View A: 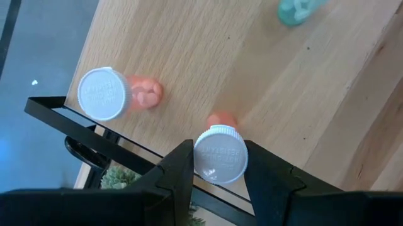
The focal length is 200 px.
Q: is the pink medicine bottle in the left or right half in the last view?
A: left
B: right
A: A: left
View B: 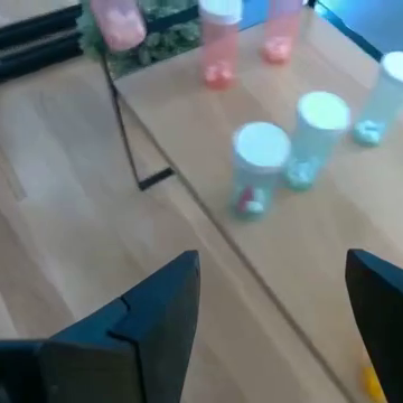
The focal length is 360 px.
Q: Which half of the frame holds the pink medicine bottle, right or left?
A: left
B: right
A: B: right
